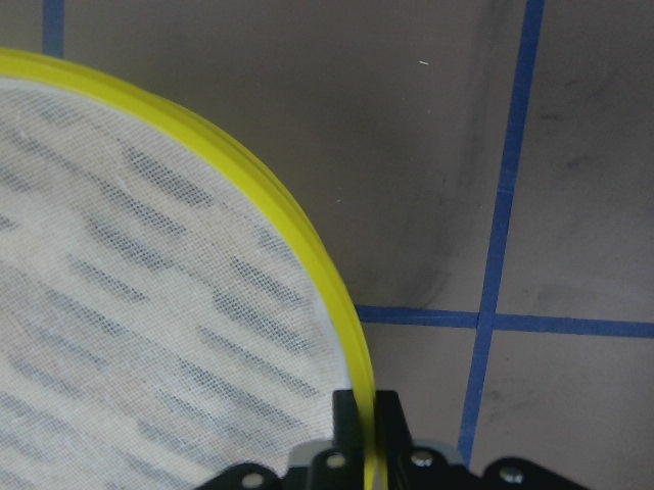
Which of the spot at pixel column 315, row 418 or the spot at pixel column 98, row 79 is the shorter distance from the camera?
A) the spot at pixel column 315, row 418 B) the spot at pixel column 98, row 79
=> B)
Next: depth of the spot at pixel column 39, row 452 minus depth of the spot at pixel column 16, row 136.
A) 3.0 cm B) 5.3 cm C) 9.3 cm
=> A)
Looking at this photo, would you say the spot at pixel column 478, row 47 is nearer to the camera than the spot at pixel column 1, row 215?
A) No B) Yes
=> A)
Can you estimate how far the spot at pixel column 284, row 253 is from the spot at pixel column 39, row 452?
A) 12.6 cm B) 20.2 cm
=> A)
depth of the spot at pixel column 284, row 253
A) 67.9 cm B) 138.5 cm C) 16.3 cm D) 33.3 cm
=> C)
